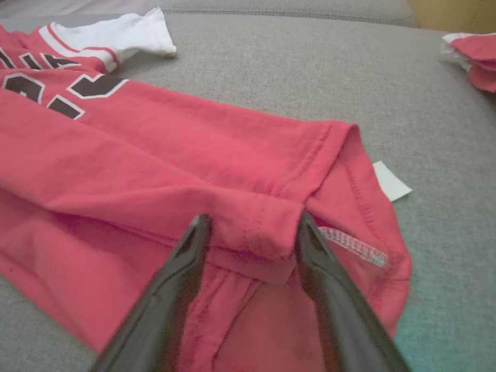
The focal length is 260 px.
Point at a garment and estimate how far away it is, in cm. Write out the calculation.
Position in the image: (69, 174)
Edge pixels: (93, 349), (186, 95)
Apparent size = √((186 - 93)² + (349 - 95)²) = 270 px
Actual size ≈ 14.6 cm
Depth = focal length × actual size / apparent size = 260 × 14.6 / 270 = 14.1 cm
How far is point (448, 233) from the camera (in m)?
0.128
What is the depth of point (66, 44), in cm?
24.1
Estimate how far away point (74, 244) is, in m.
0.120
